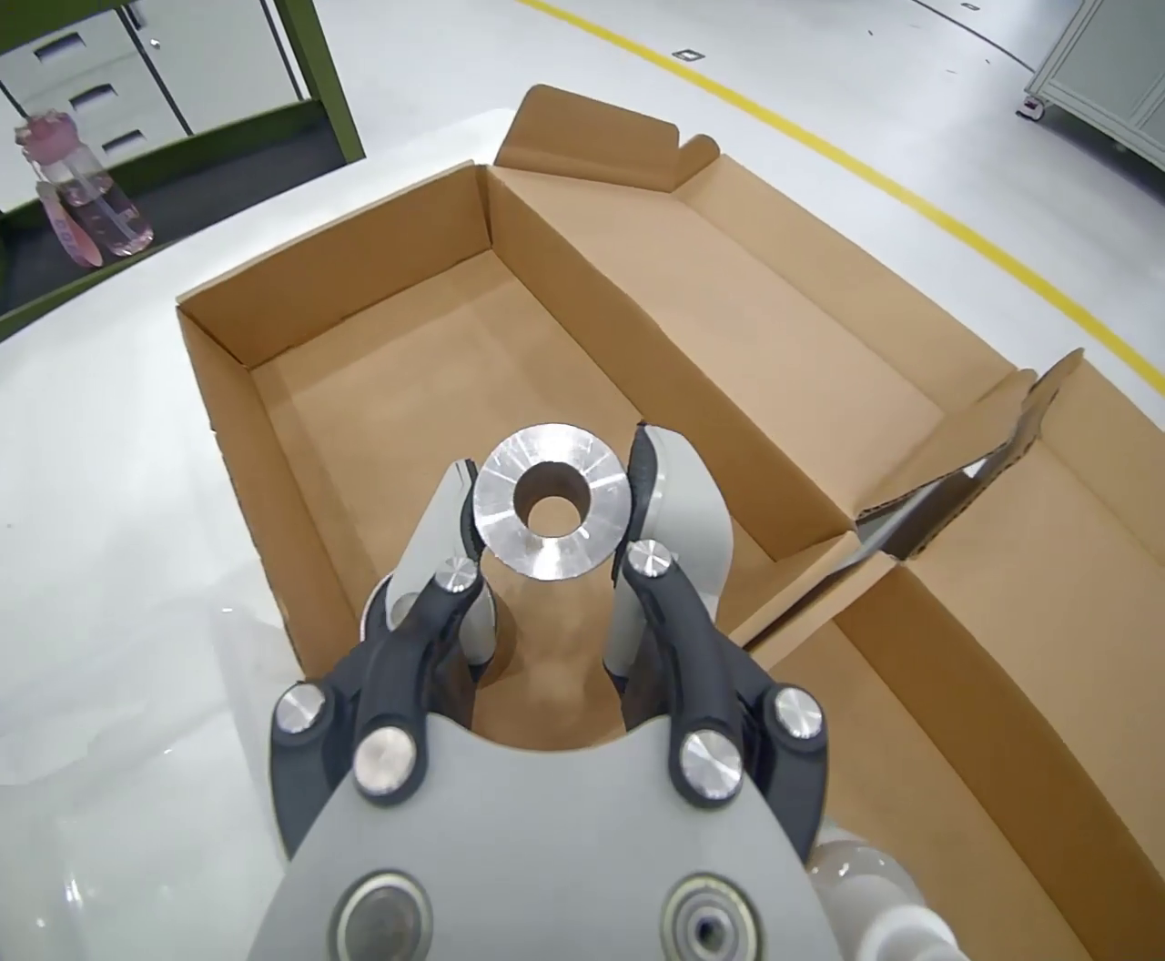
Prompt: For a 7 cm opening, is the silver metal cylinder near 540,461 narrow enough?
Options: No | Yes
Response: Yes

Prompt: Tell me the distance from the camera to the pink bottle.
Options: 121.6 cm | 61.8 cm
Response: 61.8 cm

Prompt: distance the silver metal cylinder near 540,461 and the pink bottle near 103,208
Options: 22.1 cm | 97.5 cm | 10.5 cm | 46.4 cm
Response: 97.5 cm

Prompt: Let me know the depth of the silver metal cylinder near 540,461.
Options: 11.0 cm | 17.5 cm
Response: 11.0 cm

